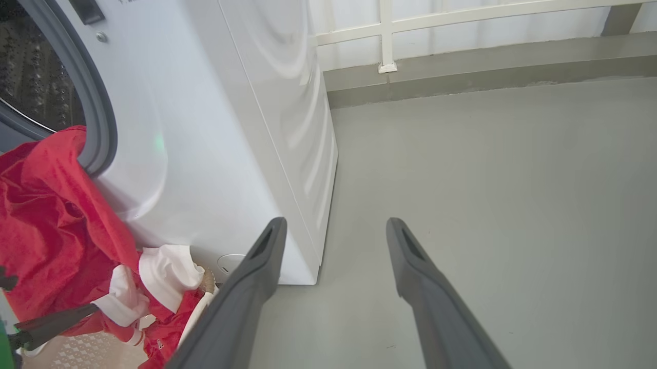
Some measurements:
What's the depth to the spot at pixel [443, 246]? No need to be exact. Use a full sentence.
Looking through the camera, the spot at pixel [443, 246] is about 45 centimeters away.
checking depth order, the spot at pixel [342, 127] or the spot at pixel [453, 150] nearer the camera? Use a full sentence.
Weighing the spot at pixel [342, 127] against the spot at pixel [453, 150] for camera distance, the nearer is the spot at pixel [453, 150].
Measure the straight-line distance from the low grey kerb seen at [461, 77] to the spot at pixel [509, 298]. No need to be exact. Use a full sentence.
The real-world distance between the low grey kerb seen at [461, 77] and the spot at pixel [509, 298] is approximately 70 centimeters.
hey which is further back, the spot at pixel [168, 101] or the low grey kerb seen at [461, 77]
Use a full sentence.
Out of the spot at pixel [168, 101] and the low grey kerb seen at [461, 77], the one further from the camera is the low grey kerb seen at [461, 77].
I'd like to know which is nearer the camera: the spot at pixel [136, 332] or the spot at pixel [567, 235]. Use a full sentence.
Comparing the spot at pixel [136, 332] and the spot at pixel [567, 235], the smaller distance from the camera belongs to the spot at pixel [136, 332].
